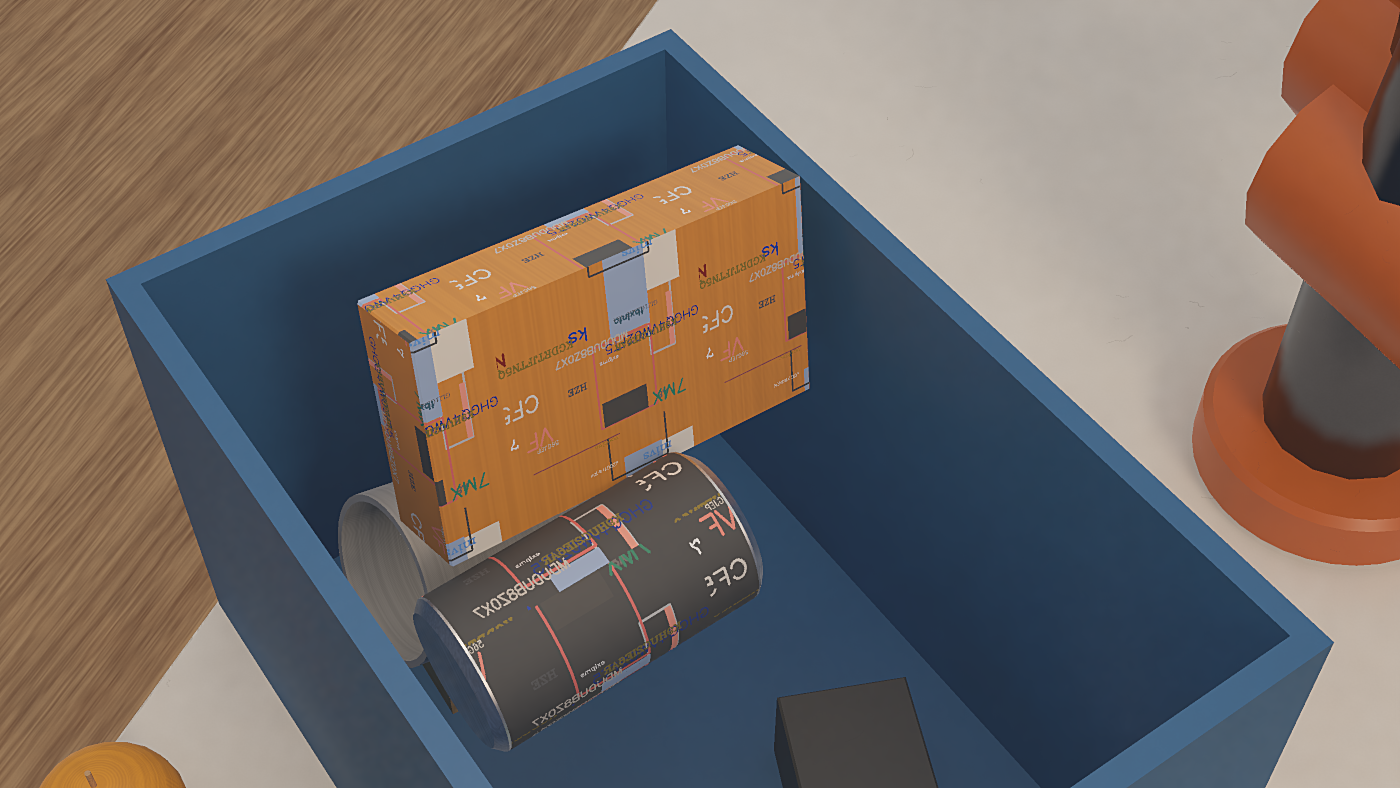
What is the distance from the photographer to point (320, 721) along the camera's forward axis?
0.764 metres

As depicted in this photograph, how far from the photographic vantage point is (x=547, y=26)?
2242 millimetres

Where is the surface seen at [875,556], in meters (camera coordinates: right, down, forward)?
(0.080, 0.074, 0.851)

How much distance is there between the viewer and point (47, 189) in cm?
206.1

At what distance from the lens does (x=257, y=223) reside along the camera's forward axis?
73.2 cm

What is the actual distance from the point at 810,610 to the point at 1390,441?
278mm

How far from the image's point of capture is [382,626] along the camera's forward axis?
0.798 m

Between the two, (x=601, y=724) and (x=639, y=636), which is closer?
(x=639, y=636)

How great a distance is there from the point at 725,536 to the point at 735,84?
478 mm

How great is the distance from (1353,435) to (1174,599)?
0.250 m

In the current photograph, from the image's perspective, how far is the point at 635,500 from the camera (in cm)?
70.9

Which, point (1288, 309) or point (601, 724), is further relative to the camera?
point (1288, 309)

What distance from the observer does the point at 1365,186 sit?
77.8 cm

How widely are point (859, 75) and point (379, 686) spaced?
626 mm

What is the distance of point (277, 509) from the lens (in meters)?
0.642

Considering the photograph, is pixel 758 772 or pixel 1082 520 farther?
pixel 758 772

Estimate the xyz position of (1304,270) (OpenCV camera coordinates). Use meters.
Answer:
(0.263, -0.054, 0.817)

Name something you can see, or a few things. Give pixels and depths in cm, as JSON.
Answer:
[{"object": "can", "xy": [589, 599], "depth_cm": 68.6}]
